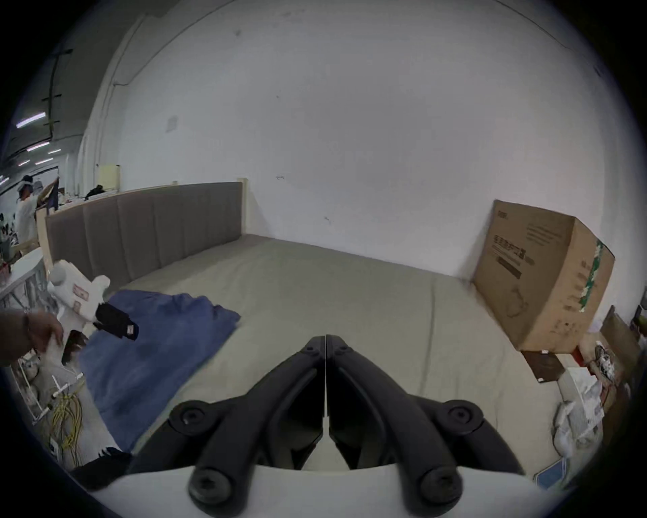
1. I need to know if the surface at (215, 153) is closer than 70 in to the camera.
Yes.
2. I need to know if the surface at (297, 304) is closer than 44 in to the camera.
Yes.
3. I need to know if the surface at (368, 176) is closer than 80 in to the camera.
Yes.
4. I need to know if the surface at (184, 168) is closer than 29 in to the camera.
No.
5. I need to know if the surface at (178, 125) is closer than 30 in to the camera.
No.
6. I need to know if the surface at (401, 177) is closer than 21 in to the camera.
No.
